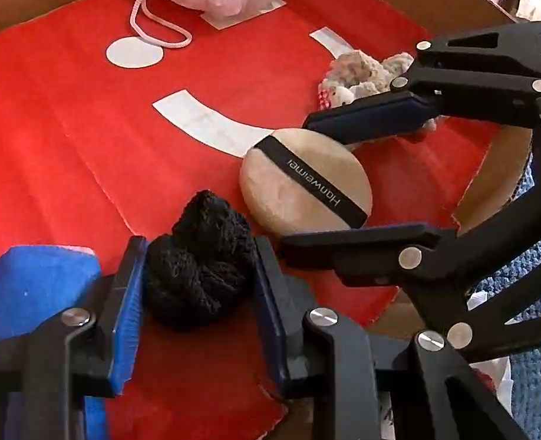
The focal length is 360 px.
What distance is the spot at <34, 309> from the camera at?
93 millimeters
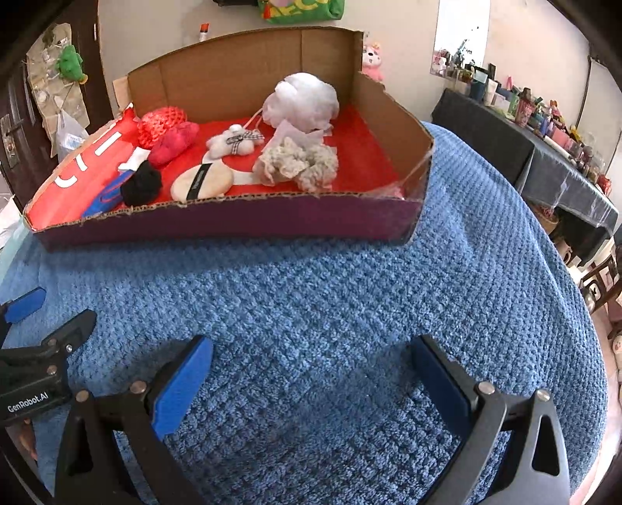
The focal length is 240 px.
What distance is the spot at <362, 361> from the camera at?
104 millimeters
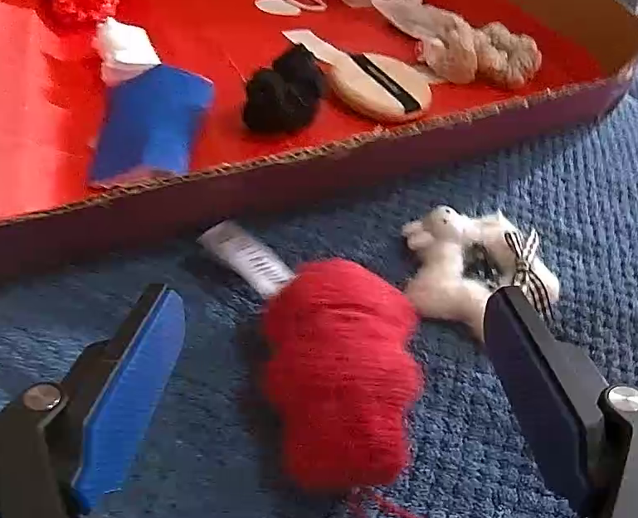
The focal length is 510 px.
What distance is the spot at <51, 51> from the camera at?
243 millimeters
